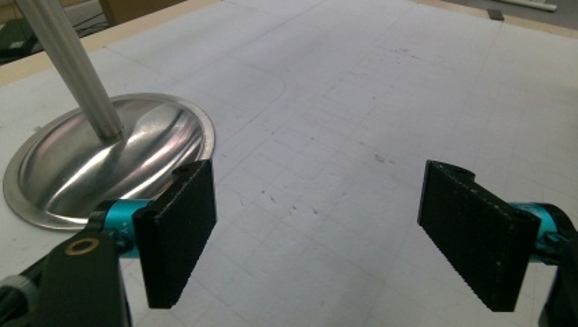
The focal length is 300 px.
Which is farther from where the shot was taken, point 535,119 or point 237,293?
point 535,119

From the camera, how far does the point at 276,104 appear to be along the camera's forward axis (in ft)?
0.928

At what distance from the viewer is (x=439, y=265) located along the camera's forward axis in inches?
6.95

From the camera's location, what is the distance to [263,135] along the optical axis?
0.827ft

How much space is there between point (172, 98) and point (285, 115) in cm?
10.8

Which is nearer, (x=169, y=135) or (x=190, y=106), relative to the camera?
(x=169, y=135)

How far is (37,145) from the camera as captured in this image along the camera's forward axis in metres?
0.227

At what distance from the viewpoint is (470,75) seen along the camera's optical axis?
1.088 ft

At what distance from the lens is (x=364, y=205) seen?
20.5 centimetres

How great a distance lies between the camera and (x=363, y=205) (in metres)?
0.205

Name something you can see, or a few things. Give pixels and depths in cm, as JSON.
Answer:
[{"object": "white gridded mat", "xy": [381, 87], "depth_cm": 30.8}]

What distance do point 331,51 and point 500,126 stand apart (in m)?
0.198

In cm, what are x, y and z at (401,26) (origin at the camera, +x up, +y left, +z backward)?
(19.6, -16.1, -42.1)

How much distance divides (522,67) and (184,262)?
43.1 centimetres

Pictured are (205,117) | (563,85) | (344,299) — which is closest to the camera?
(344,299)

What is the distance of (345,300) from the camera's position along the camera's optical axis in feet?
0.529

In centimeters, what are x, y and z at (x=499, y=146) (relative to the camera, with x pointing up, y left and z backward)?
(1.5, -18.0, -25.1)

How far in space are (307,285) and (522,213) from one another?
12.3 cm
